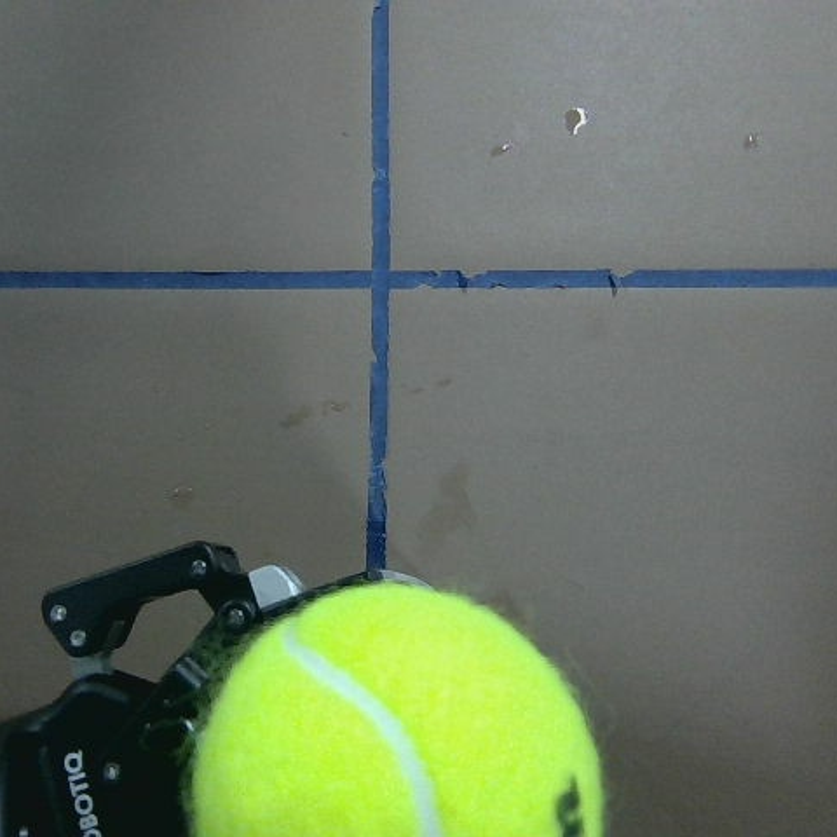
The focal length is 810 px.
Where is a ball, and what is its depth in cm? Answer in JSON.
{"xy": [389, 710], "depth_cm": 14.4}
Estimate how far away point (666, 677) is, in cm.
42.1
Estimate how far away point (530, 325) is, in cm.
44.3
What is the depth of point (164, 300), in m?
0.462
